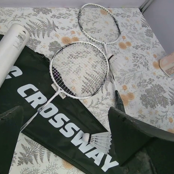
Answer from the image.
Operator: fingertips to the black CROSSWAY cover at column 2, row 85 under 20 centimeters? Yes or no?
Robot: No
